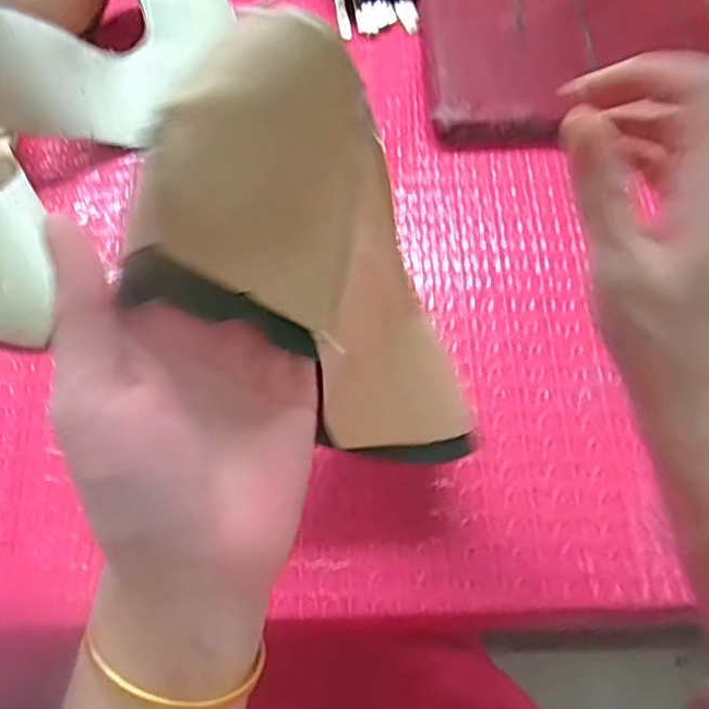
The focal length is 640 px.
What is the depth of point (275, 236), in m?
0.194
